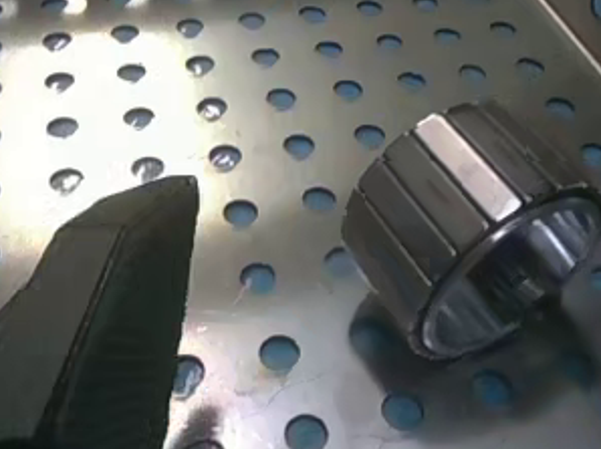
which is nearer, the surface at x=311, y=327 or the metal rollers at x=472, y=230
metal rollers at x=472, y=230
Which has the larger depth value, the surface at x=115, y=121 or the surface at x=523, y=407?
surface at x=115, y=121
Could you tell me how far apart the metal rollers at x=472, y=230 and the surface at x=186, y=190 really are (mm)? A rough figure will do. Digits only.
39
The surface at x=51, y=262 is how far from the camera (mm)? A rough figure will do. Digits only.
78
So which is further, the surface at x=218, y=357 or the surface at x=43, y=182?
surface at x=43, y=182
